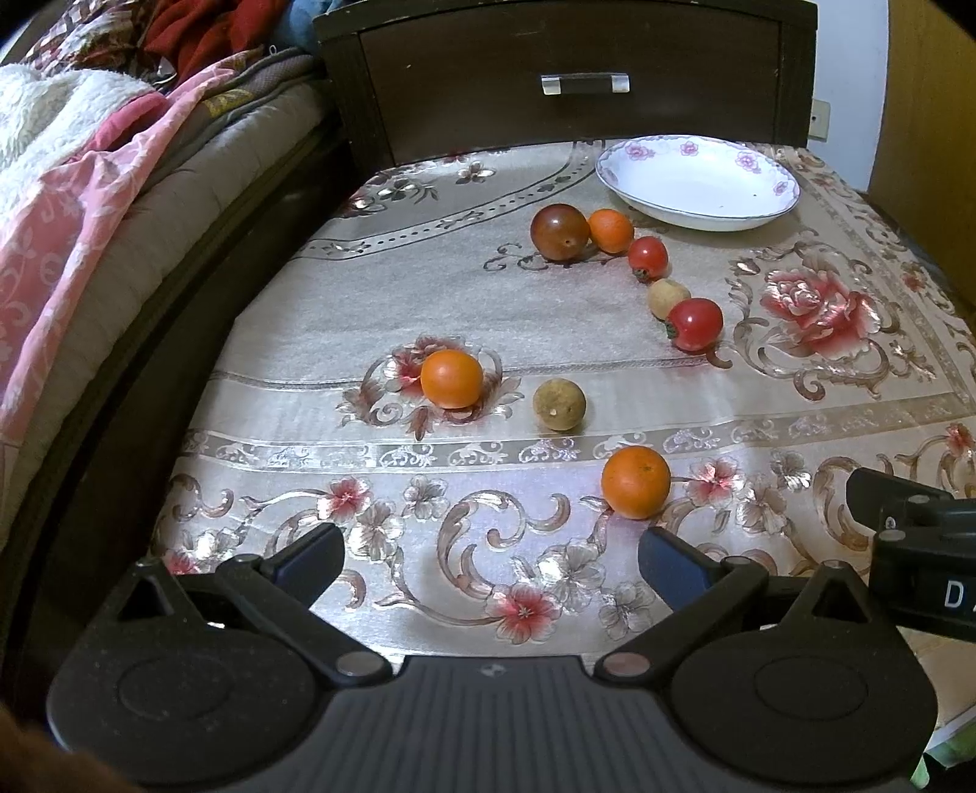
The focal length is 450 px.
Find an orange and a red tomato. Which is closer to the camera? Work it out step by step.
Orange: at (635, 483), depth ~ 17.9 cm
Red tomato: at (696, 323), depth ~ 22.8 cm
Compare the depths: 17.9 < 22.8
Answer: orange
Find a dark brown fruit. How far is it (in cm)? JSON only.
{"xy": [560, 229], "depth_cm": 29.0}
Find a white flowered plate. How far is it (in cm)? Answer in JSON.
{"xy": [682, 180], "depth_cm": 35.5}
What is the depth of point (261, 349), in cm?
28.6
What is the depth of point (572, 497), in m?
0.204
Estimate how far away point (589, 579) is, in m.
0.179
